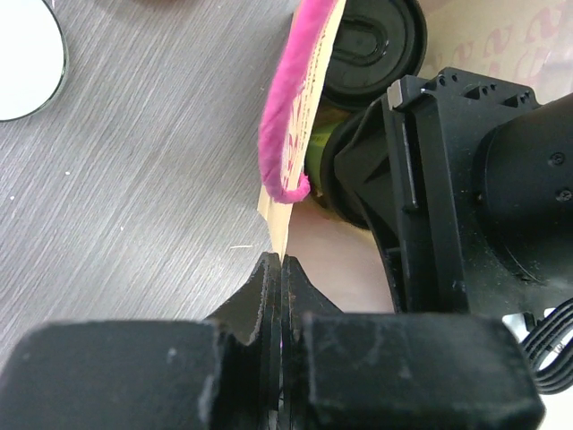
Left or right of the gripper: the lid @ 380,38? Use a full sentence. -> With respect to the fingers, the lid @ 380,38 is located on the right.
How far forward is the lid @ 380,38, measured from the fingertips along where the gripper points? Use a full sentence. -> In the pointing direction, the distance still to close between the jaws and the lid @ 380,38 is 6.4 in.
